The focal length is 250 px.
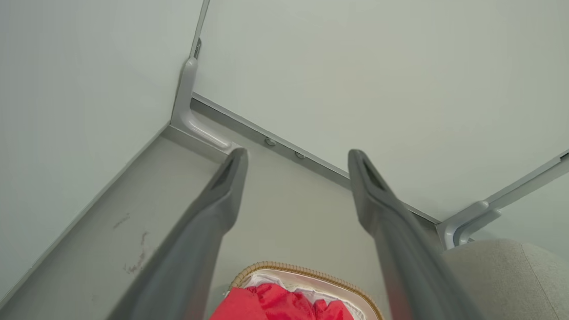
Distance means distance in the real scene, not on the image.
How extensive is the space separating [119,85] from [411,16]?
0.523 m

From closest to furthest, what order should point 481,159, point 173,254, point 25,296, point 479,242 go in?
1. point 173,254
2. point 25,296
3. point 479,242
4. point 481,159

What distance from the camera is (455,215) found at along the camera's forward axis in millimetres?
826

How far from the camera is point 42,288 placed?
39.1cm

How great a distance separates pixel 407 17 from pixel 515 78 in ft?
0.935

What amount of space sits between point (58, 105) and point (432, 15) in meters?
0.603

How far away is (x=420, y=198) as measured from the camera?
80.5cm

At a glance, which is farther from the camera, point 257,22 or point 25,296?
point 257,22

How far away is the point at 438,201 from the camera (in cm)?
79.9

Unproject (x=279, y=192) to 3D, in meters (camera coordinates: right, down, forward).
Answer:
(-0.014, 0.091, 0.719)

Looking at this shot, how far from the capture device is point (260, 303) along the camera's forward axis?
1.223ft

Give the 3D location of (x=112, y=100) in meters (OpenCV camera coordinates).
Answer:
(-0.224, -0.078, 0.322)

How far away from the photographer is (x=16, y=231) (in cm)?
27.1

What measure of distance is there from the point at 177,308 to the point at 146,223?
53.2 cm

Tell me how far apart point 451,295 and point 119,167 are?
1.718ft

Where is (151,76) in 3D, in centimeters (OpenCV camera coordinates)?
(-20.9, -13.2, 39.0)

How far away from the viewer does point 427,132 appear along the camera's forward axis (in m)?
0.639

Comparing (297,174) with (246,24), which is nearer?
(246,24)

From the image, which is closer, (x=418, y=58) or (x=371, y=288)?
(x=418, y=58)

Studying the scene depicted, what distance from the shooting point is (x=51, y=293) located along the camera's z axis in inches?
15.50

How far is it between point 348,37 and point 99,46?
44.9 centimetres

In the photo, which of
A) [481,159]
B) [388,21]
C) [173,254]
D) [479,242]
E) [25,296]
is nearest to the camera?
[173,254]

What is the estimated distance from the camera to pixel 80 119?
0.283 metres
